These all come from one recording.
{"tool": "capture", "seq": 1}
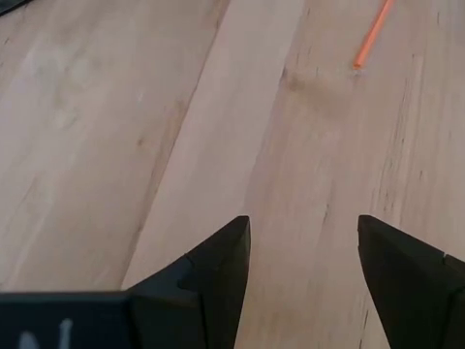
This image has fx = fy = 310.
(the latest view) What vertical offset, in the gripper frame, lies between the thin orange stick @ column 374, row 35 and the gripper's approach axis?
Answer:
I'd say 0.074 metres up.
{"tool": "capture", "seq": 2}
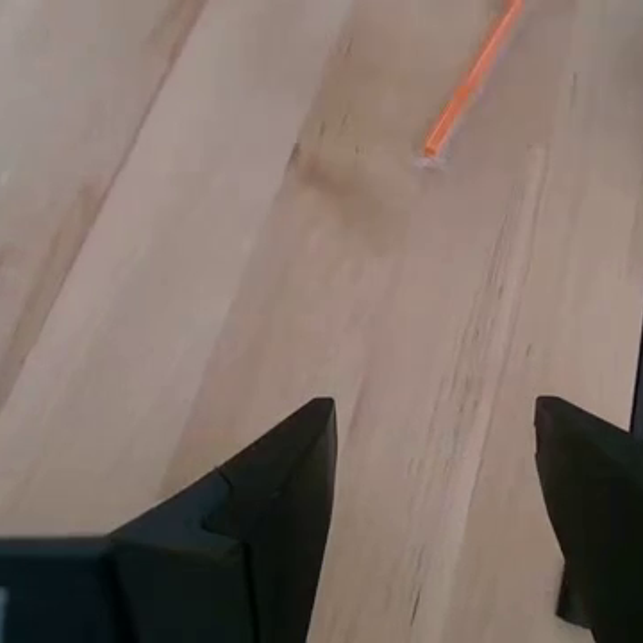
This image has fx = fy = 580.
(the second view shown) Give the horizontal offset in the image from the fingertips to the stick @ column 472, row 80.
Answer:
My estimate is 0.024 metres to the right.
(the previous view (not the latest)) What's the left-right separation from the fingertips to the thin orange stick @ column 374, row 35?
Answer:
Roughly 0.057 metres to the right for the thin orange stick @ column 374, row 35.
